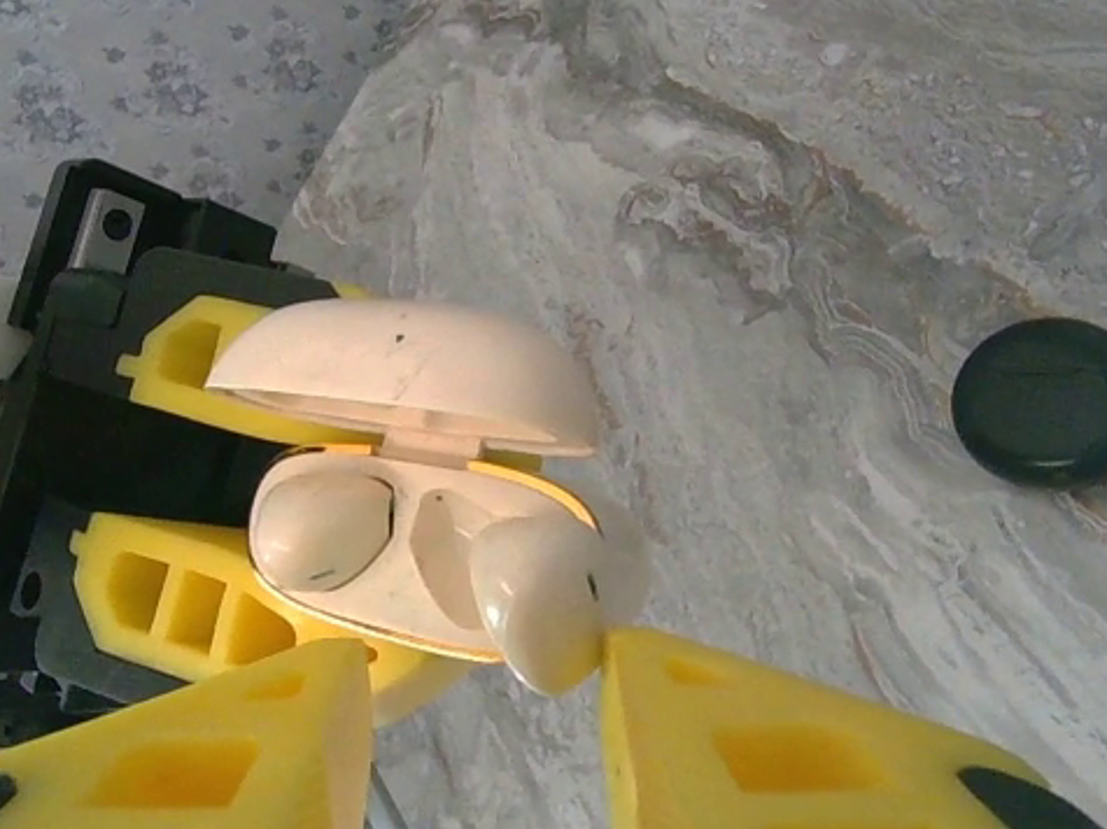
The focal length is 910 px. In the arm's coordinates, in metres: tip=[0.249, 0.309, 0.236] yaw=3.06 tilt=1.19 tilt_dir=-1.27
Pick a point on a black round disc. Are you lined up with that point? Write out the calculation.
Black round disc: pixel (1054, 394)
Where the gripper would land if lowered vertically: (485, 675)
Gap right in the picture ≈ 0.032 m
Gap up in the picture ≈ 0.098 m
Picture right, in the arm's axes = (cos(yaw), sin(yaw)) = (cos(3.06), sin(3.06)) = (-0.997, 0.082)
Picture up, in the arm's axes = (-sin(yaw), cos(yaw)) = (-0.082, -0.997)
Move = gap right × picture right + gap up × picture up = 0.032 × (-0.997, 0.082) + 0.098 × (-0.082, -0.997) = (-0.040, -0.095) m
Goal = tip + move = (0.249, 0.309) + (-0.040, -0.095) = (0.209, 0.214) m
Distance to move = √((-0.040)² + (-0.095)²) = 0.103 m
Lined up (within 0.02 m)? 0.103 ≥ 0.02, so no
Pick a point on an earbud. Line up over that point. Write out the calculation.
Earbud: pixel (551, 580)
Where the gripper would land if lowered vertically: (485, 675)
Gap right in the picture ≈ 0.010 m
Gap up in the picture ≈ 0.007 m
Picture right, in the arm's axes = (cos(yaw), sin(yaw)) = (cos(3.06), sin(3.06)) = (-0.997, 0.082)
Picture up, in the arm's axes = (-sin(yaw), cos(yaw)) = (-0.082, -0.997)
Move = gap right × picture right + gap up × picture up = 0.010 × (-0.997, 0.082) + 0.007 × (-0.082, -0.997) = (-0.011, -0.006) m
Goal = tip + move = (0.249, 0.309) + (-0.011, -0.006) = (0.238, 0.303) m
Distance to move = √((-0.011)² + (-0.006)²) = 0.013 m
Lined up before moving (within 0.02 m)? 0.013 < 0.02, so yes
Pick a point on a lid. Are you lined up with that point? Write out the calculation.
Lid: pixel (415, 366)
Where the gripper would land if lowered vertically: (485, 675)
Gap right in the picture ≈ 0.006 m (measured in the arm's xy plane; from this camera angle, the point appears left of the landing spot)
Gap up in the picture ≈ 0.029 m
Picture right, in the arm's axes = (cos(yaw), sin(yaw)) = (cos(3.06), sin(3.06)) = (-0.997, 0.082)
Picture up, in the arm's axes = (-sin(yaw), cos(yaw)) = (-0.082, -0.997)
Move = gap right × picture right + gap up × picture up = 0.006 × (-0.997, 0.082) + 0.029 × (-0.082, -0.997) = (-0.008, -0.028) m
Goal = tip + move = (0.249, 0.309) + (-0.008, -0.028) = (0.241, 0.281) m
Distance to move = √((-0.008)² + (-0.028)²) = 0.029 m
Lined up (within 0.02 m)? 0.029 ≥ 0.02, so no
